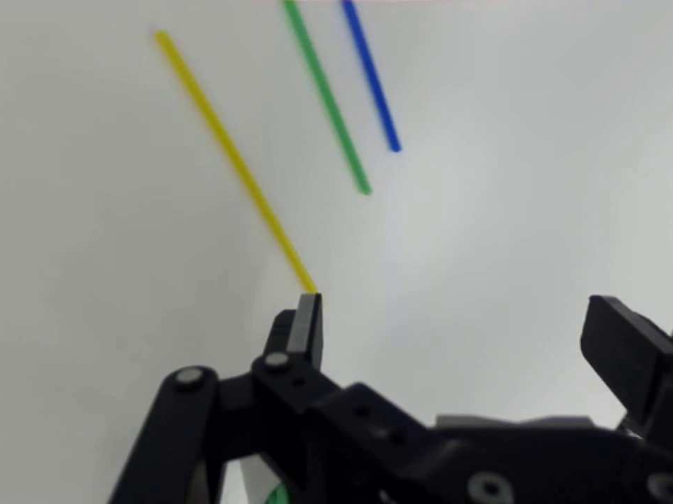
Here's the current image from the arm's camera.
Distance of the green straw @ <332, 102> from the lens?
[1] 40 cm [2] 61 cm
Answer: [1]
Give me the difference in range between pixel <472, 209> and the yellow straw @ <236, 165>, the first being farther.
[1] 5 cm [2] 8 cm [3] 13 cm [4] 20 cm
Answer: [3]
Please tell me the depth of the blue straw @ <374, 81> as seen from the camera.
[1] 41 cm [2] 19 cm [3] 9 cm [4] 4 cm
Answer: [1]
